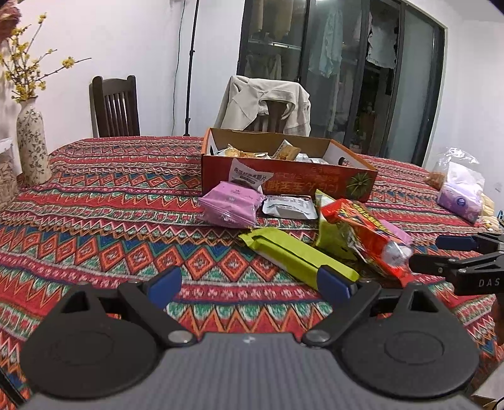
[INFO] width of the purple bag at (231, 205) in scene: 7.2 cm
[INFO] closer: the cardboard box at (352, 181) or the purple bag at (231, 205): The purple bag
